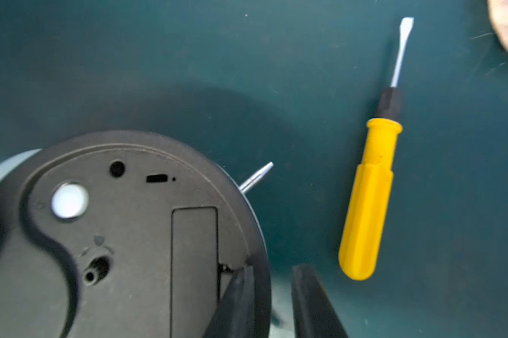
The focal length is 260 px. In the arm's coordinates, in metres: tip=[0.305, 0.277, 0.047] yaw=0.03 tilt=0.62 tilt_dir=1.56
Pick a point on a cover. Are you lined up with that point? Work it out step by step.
Cover: at (194, 279)
Spot straight below the gripper: (268, 286)
Offset right in the picture: about -0.026 m
Offset up in the picture: about 0.004 m
Picture right, in the arm's axes = (cos(yaw), sin(yaw)) = (cos(0.03), sin(0.03)) = (1.000, 0.030)
Picture up, in the arm's axes = (-sin(yaw), cos(yaw)) = (-0.030, 1.000)
Move = offset right * picture right + offset up * picture up = -0.026 * (1.000, 0.030) + 0.004 * (-0.030, 1.000) = (-0.026, 0.003) m
New position = tip + move = (0.305, 0.277) + (-0.026, 0.003) = (0.279, 0.280) m
Distance to move = sqrt((-0.026)^2 + 0.003^2) = 0.026 m
Lined up (within 0.02 m)? 0.026 >= 0.02, so no
